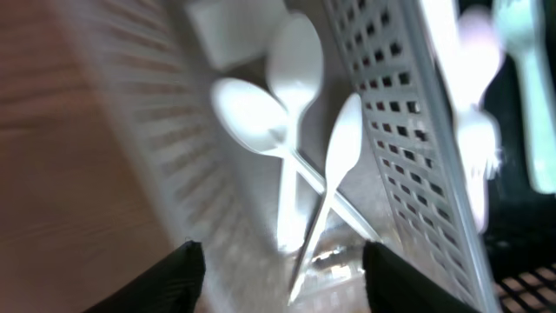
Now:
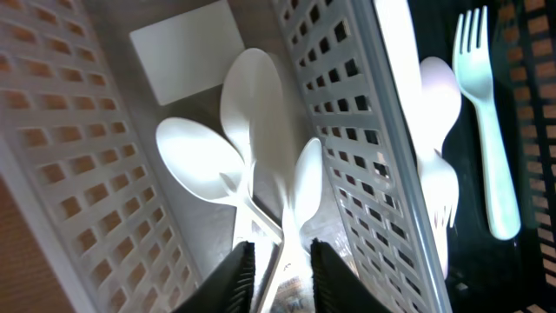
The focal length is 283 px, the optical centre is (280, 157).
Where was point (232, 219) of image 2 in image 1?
[279, 169]
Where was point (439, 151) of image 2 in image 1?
[476, 105]
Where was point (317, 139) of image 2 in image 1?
[356, 94]
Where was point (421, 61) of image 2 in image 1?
[462, 13]
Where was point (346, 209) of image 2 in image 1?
[383, 159]
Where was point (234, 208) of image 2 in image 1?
[281, 159]
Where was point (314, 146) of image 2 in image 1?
[353, 101]
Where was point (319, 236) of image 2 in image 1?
[357, 187]
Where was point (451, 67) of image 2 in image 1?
[490, 19]
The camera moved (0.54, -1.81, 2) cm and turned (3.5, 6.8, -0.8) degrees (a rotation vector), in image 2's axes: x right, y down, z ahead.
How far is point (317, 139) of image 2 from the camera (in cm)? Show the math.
Match in image 1: (356, 94)
Lens distortion: small
With the camera's turn undone = (356, 94) rotated by (-3.5, -6.8, 0.8) degrees = (321, 114)
Disparity in y = 114 - 139 = -25 px
Pixels from centre = 114 - 157 = -43 px
Depth = (focal length × move down - pixels from centre × move ahead) / disparity = (283 × (-1.81) - (-43) × 2) / (-25) = (-512.23 - (-86)) / (-25) = -426.23 / (-25) = 17.0 cm
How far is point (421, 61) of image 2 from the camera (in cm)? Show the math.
Match in image 1: (462, 13)
Lens distortion: small
With the camera's turn undone = (462, 13) rotated by (-3.5, -6.8, 0.8) degrees = (415, 45)
Disparity in y = 45 - 61 = -16 px
Pixels from centre = 45 - 157 = -112 px
Depth = (focal length × move down - pixels from centre × move ahead) / disparity = (283 × (-1.81) - (-112) × 2) / (-16) = (-512.23 - (-224)) / (-16) = -288.23 / (-16) = 18.0 cm
